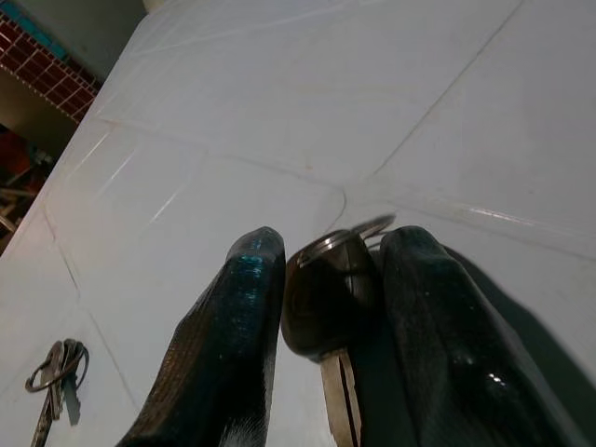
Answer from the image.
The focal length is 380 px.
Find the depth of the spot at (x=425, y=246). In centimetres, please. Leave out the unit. 9.7
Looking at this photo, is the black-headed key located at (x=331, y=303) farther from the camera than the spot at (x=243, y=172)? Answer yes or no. no
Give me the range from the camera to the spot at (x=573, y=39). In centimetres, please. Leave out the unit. 11.3
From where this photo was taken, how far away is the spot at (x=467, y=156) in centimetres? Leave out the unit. 11.2
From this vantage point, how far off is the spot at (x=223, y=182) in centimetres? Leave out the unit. 18.5
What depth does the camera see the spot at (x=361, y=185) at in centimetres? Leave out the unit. 13.0
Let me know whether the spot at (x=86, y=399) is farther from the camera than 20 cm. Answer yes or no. no
